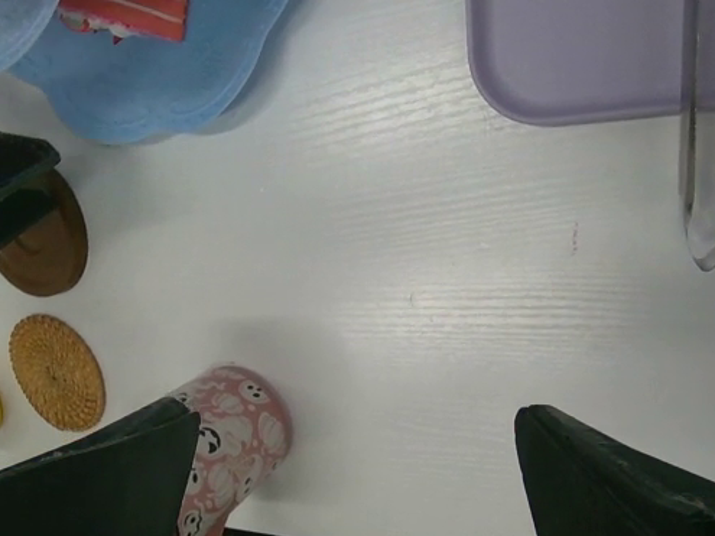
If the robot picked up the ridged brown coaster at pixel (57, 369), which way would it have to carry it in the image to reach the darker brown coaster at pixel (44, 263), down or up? up
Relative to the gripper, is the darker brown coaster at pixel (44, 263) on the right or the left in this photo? left
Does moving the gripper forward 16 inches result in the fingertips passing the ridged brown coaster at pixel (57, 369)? yes
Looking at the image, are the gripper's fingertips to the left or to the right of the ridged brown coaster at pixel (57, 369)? right
